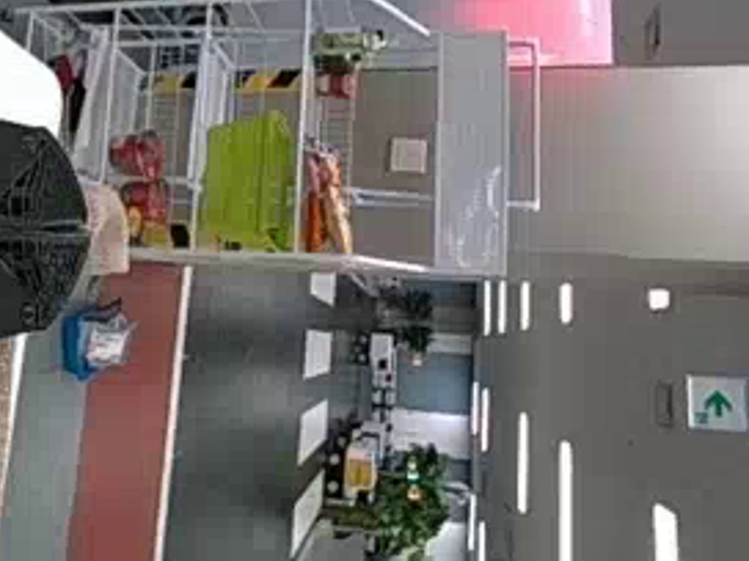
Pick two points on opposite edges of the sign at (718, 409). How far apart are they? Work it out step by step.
Actual span ≈ 22.8 cm
Endpoints: (717, 429), (720, 376)
Span in pixels = √((720 - 717)² + (429 - 376)²) = 53 px
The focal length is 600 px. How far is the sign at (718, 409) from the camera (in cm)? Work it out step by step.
Depth = focal length × actual span / span in pixels = 600 × 22.8 / 53 = 258.1 cm
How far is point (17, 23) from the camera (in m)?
1.871
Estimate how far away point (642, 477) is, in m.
3.909
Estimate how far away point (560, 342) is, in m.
6.355
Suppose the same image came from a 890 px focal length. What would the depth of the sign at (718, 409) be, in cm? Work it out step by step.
Depth = focal length × actual span / span in pixels = 890 × 22.8 / 53 = 382.9 cm
